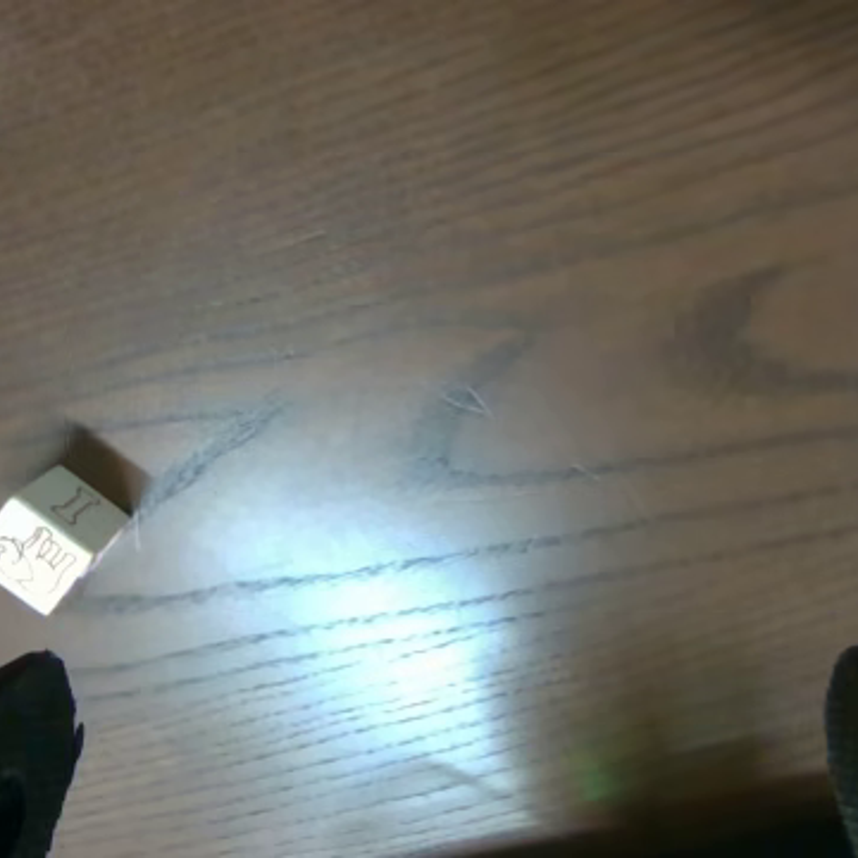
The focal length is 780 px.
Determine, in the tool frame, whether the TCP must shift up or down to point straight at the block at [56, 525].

You'd move down.

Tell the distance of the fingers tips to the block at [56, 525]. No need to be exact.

I estimate 18 cm.

